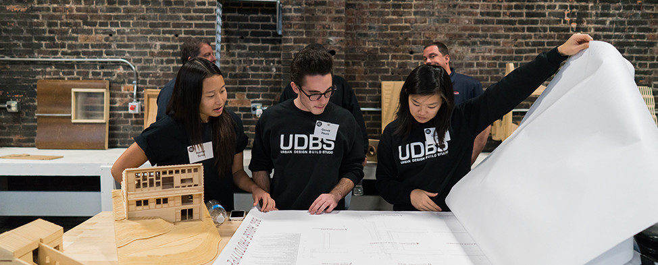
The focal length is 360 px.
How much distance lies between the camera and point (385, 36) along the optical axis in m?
3.73

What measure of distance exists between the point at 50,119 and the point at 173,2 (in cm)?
170

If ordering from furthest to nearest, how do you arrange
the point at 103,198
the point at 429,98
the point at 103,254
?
the point at 103,198 → the point at 429,98 → the point at 103,254

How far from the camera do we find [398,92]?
3.62 meters

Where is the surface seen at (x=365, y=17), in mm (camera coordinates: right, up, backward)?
(368, 1175, -3705)

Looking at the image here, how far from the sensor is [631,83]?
0.93 meters

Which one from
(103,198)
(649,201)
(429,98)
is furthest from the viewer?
(103,198)

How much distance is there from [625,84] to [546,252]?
18.9 inches

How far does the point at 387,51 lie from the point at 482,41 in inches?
38.6

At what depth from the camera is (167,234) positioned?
1.10 metres

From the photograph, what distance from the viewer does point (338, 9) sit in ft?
11.2

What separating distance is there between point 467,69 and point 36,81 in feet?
14.4

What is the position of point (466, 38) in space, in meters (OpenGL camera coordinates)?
(1.41, 0.96, -3.73)

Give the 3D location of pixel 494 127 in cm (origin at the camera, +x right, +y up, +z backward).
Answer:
(166, 5, -363)

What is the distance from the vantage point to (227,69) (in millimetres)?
3689

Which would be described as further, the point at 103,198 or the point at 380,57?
the point at 380,57

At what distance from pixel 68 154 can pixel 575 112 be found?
3.85m

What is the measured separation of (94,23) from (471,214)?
3.94 metres

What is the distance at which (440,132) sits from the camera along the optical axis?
1.55 metres

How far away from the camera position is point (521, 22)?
371 cm

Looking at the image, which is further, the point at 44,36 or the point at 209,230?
the point at 44,36

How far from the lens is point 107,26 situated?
11.9 ft

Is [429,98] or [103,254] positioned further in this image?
[429,98]
